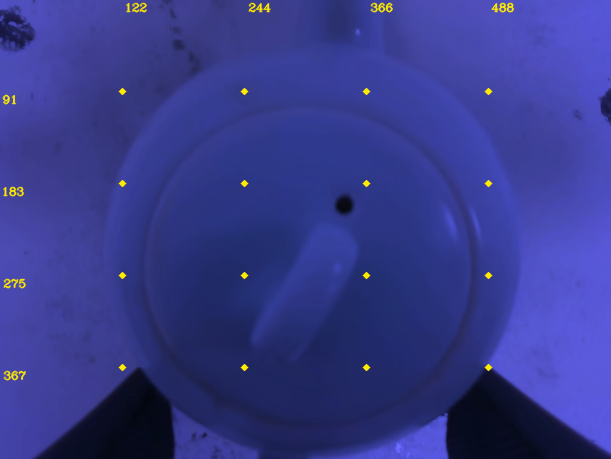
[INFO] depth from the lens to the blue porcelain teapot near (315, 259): 81 mm
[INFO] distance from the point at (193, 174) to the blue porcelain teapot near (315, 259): 21 mm
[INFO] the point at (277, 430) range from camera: 88 mm
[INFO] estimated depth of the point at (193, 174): 83 mm
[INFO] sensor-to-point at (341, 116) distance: 83 mm
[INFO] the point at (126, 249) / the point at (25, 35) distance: 97 mm
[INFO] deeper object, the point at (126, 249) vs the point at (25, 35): The point at (25, 35)
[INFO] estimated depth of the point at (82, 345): 164 mm
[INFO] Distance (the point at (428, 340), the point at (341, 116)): 35 mm
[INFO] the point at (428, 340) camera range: 84 mm
